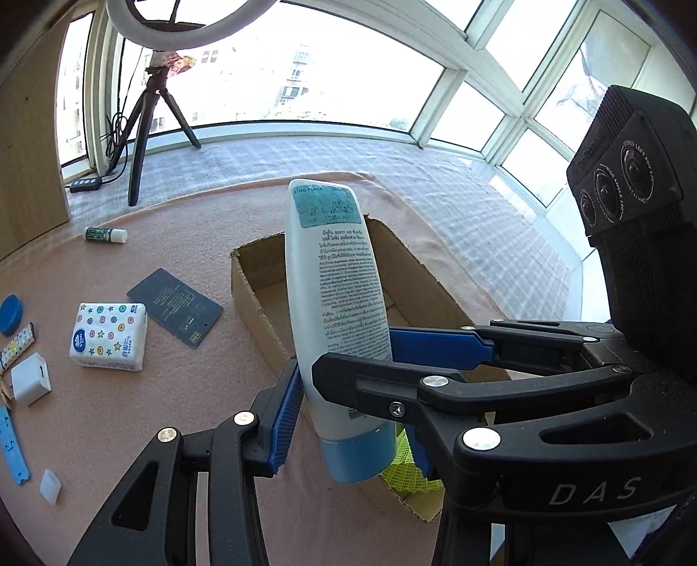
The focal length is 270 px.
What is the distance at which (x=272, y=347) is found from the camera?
185mm

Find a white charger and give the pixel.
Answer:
[30,379]

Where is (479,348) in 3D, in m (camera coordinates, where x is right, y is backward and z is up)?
(0.058, -0.110, -0.023)

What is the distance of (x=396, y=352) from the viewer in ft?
0.426

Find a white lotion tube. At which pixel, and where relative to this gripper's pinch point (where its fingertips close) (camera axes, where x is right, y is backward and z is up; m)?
(335, 304), offset (-0.005, 0.028, 0.032)

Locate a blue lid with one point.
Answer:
(11,313)

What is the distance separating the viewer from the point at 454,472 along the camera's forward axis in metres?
0.038

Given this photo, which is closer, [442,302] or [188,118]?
[442,302]

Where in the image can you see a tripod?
(143, 129)

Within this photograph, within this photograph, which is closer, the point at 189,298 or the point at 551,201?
the point at 189,298

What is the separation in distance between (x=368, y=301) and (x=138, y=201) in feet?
1.213

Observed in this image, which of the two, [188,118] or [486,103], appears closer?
[188,118]

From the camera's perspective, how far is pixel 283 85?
0.432 m

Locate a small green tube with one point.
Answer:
(106,235)

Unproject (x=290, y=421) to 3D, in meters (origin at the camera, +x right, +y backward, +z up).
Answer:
(-0.021, -0.086, -0.044)

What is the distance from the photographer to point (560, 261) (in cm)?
75.7

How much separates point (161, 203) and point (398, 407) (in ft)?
1.203

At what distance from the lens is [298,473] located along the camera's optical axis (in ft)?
0.581

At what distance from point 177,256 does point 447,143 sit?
3.652ft

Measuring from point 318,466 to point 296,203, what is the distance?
19.4 cm

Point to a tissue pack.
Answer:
(109, 335)

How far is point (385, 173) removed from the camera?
21.45 inches

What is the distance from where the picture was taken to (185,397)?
0.585ft
